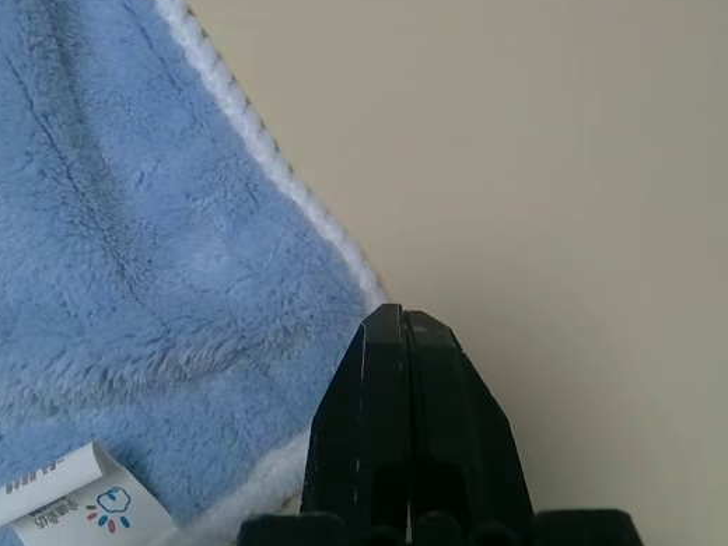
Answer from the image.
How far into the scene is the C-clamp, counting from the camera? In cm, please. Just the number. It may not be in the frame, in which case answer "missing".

missing

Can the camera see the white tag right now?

Yes

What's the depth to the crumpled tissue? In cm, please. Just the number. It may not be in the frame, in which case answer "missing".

missing

